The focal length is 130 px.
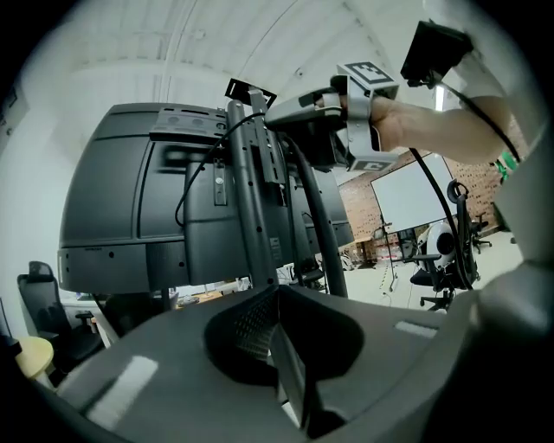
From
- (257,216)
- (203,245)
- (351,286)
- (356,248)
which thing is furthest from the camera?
(356,248)

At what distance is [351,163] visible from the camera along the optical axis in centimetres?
14.3

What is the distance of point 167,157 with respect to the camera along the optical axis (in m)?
0.285

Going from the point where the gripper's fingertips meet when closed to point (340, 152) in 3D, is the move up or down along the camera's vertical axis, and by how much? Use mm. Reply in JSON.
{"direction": "up", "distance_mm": 152}

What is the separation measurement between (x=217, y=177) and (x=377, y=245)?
3.588m

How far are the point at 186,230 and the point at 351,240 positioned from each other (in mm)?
686

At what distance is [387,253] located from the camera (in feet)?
7.823

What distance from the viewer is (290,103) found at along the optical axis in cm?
13.5

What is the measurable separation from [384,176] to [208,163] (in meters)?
2.336

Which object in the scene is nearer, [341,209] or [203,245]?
[203,245]

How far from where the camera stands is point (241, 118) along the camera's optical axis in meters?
0.289

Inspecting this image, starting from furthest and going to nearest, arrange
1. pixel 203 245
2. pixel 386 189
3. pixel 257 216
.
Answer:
pixel 386 189
pixel 203 245
pixel 257 216

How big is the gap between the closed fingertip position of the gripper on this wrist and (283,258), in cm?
25.0

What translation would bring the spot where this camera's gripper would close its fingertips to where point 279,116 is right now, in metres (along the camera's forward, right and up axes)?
(0.037, -0.003, 0.195)

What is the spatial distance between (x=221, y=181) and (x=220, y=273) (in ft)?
0.748

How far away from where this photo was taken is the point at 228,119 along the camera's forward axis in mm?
293

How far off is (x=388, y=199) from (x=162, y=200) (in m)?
2.392

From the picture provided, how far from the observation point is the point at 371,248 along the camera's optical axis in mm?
2880

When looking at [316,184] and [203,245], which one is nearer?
[203,245]

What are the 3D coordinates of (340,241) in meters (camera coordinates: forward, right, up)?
(0.533, 0.283, -0.089)

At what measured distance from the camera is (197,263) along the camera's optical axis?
0.799ft

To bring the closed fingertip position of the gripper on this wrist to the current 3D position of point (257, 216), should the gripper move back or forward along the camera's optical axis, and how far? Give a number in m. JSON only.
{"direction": "forward", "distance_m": 0.119}

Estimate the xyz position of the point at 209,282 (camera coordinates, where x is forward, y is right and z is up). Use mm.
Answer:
(243, -139, -129)

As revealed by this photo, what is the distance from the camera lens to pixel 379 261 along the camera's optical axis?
8.625 feet

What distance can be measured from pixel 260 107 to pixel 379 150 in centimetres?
50.5

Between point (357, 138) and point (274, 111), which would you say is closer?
point (357, 138)

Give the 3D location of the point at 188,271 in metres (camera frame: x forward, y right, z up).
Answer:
(0.243, -0.190, -0.108)
